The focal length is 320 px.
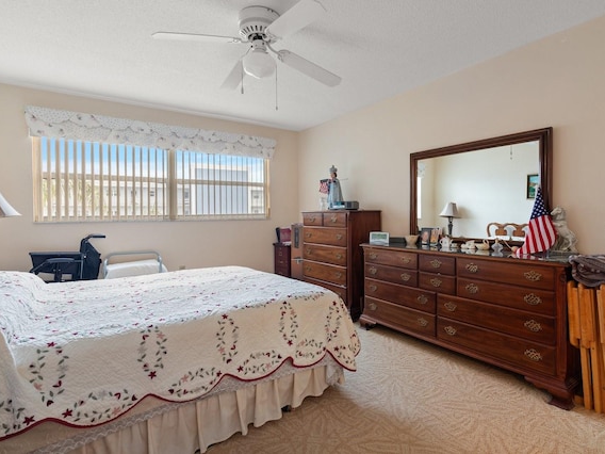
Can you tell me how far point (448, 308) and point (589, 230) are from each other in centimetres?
115

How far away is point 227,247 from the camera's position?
16.0 ft

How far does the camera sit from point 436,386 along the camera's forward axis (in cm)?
231

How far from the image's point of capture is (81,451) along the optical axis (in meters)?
1.39

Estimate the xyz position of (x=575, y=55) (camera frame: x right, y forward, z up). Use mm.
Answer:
(2032, 2373, 1271)

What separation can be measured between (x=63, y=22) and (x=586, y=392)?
4.33 metres

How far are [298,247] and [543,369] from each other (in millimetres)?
3100

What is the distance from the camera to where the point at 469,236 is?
10.0 feet

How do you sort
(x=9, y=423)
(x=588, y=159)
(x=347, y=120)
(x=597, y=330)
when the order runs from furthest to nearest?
(x=347, y=120), (x=588, y=159), (x=597, y=330), (x=9, y=423)

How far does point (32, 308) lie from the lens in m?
1.77

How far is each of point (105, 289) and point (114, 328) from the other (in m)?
1.00

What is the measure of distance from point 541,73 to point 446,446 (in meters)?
2.79

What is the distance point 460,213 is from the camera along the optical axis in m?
3.12

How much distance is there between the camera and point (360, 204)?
4.30 m

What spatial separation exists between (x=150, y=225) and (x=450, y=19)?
3.93 metres

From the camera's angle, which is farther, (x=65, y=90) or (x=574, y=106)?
(x=65, y=90)

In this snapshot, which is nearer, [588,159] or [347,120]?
[588,159]

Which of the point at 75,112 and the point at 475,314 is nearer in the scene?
the point at 475,314

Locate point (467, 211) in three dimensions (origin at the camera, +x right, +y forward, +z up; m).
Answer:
(1.58, 3.08, 0.15)

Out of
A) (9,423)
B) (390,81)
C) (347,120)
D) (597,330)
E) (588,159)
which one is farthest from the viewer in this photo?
(347,120)

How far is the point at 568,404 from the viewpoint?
2.01 m

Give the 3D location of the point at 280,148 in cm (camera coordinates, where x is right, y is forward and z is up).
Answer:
(-36, 532, 129)

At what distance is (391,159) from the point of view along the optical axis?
12.6 ft
